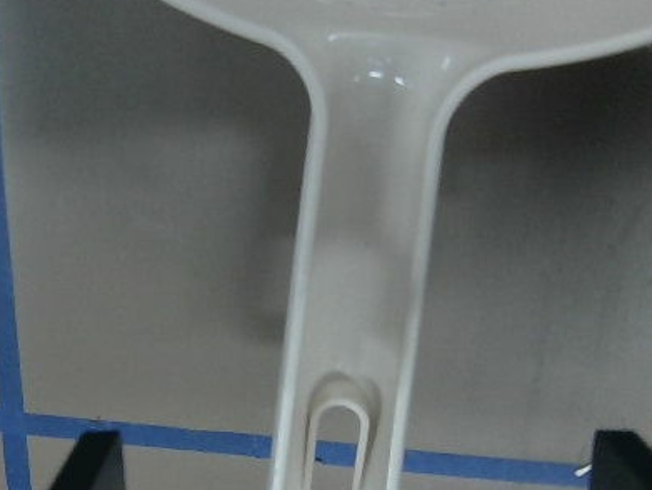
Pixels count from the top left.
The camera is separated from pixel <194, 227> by 10 inches.
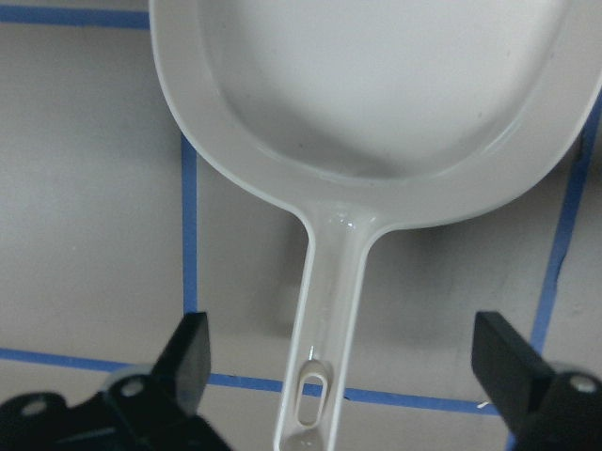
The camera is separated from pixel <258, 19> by 9 inches.
